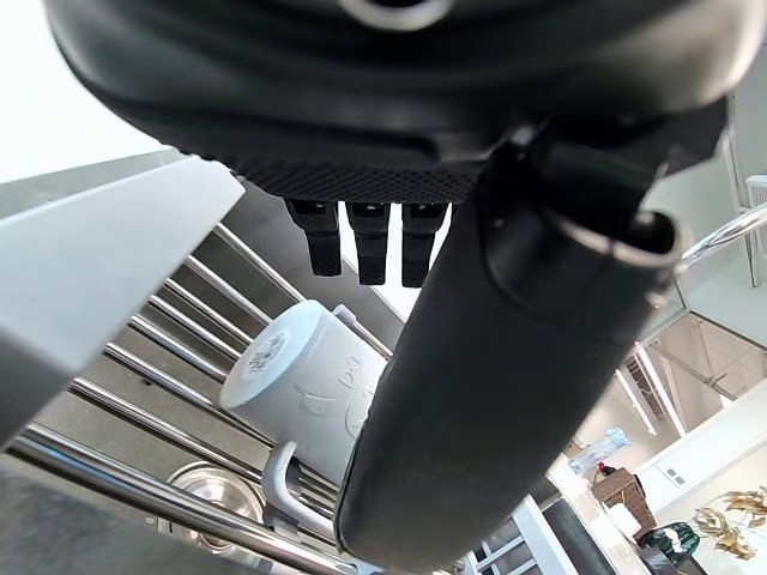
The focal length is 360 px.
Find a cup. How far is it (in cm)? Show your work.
Location: (306, 383)
Opposite edges: (275, 441), (351, 331)
Span in the image = √((351 − 275)² + (441 − 331)²) = 134 px
Real span ≈ 6.7 cm
Depth = focal length × real span / span in the image = 360 × 6.7 / 134 = 18.0 cm
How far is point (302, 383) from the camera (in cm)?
17.5
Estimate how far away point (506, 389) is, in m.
0.053
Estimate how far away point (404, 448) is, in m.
0.061
